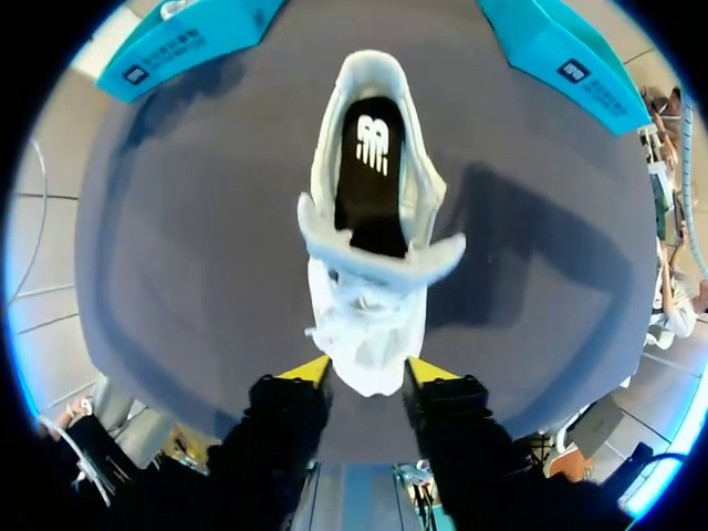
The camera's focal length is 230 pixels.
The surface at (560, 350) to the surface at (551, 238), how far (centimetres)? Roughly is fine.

18 cm

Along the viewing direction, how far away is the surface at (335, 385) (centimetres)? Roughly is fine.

25 cm

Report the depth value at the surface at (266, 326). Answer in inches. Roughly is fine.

9 in

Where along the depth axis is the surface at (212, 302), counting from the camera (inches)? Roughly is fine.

9 in

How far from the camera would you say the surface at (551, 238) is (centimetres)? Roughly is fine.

24 cm

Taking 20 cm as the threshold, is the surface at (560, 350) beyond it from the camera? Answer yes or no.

Yes

